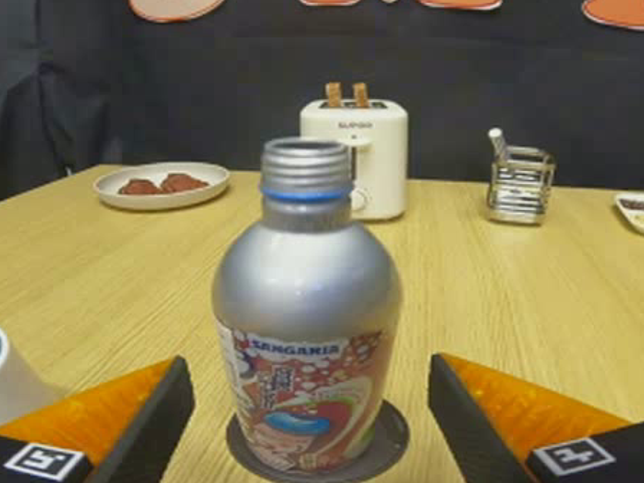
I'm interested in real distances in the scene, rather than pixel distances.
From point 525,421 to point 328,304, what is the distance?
0.257ft

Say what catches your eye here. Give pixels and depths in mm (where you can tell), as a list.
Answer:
- wooden table (628, 316): 351 mm
- dark round coaster (387, 453): 230 mm
- wire rack (518, 181)
- silver bottle (306, 316): 154 mm
- white toaster (358, 155)

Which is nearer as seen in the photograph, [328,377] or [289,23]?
[328,377]

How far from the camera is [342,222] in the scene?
0.16 meters

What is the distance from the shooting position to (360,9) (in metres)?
0.79

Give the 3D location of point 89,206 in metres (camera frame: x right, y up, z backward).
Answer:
(-0.376, 0.059, -0.684)

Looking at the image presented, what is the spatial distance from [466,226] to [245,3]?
2.277 feet

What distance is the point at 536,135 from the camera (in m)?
0.80

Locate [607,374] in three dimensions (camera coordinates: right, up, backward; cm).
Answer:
(21.0, -11.8, -28.0)

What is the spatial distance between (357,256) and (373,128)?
44.5 centimetres

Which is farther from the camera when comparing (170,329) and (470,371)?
(170,329)

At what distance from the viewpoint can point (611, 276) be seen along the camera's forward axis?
0.43 meters

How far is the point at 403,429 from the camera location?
0.25 meters

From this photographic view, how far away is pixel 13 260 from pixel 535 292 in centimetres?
57.0

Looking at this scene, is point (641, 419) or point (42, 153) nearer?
point (641, 419)

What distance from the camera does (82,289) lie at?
16.14 inches

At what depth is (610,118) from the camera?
2.442ft

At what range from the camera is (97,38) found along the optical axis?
36.96 inches
